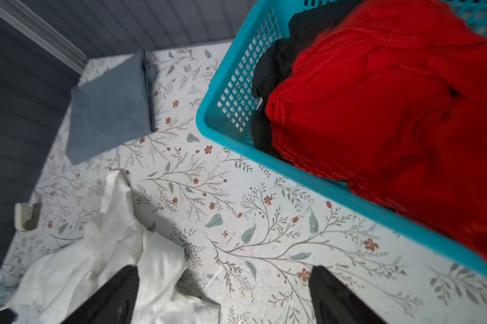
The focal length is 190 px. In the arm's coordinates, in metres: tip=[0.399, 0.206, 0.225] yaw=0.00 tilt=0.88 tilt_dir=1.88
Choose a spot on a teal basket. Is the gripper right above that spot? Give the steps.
Teal basket: pixel (229, 124)
Spot straight below the gripper: (273, 253)
Offset right in the image: about -0.045 m
Offset up in the image: about 0.178 m
Image right, in the arm's axes = (cos(yaw), sin(yaw)) = (cos(0.00), sin(0.00)) = (1.000, 0.000)
Image up, in the arm's axes = (-sin(yaw), cos(yaw)) = (0.000, 1.000)
Move = offset right * image right + offset up * image up = -0.045 * (1.000, 0.000) + 0.178 * (0.000, 1.000) = (-0.045, 0.178) m
Target = tip + move = (0.399, 0.206) + (-0.045, 0.178) = (0.354, 0.384) m
Distance to move = sqrt((-0.045)^2 + 0.178^2) = 0.184 m
Lined up (within 0.02 m)? 0.184 >= 0.02, so no
